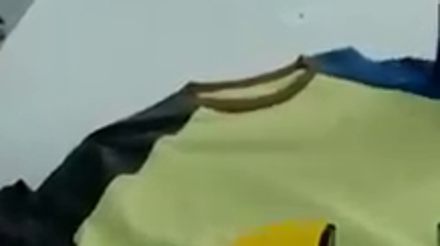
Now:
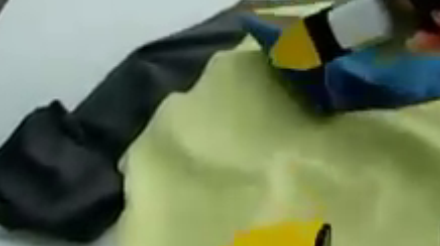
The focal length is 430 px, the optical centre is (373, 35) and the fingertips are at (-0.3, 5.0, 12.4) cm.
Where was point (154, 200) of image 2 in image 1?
out of view
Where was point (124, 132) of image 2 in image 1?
[78, 209]
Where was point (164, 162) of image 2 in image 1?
[112, 237]
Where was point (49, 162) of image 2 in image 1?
[16, 232]
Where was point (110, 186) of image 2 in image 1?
out of view
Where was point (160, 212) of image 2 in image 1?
out of view
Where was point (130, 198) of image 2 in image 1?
out of view
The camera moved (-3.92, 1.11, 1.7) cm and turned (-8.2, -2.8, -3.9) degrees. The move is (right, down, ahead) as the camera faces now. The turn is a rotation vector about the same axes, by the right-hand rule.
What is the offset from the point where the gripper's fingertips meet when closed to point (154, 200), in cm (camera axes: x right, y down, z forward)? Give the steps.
Same point in image 1: out of view, so can't triangulate
Depth by eye: about 19.2 cm
Right of the camera: about -11.5 cm
Down from the camera: about 8.7 cm
Offset = (right, down, depth) - fingertips = (-11.5, 8.7, 19.2) - (-0.3, 5.0, 12.4) = (-11.2, 3.7, 6.8) cm
Between the fingers? no
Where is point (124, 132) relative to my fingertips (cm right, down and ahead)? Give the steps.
Same point in image 1: (78, 209)
Lens distortion: too large to triangulate
Depth by eye: about 22.7 cm
Right of the camera: about -15.3 cm
Down from the camera: about 6.0 cm
Offset = (right, down, depth) - fingertips = (-15.3, 6.0, 22.7) - (-0.3, 5.0, 12.4) = (-15.0, 1.0, 10.3) cm
Between the fingers? no
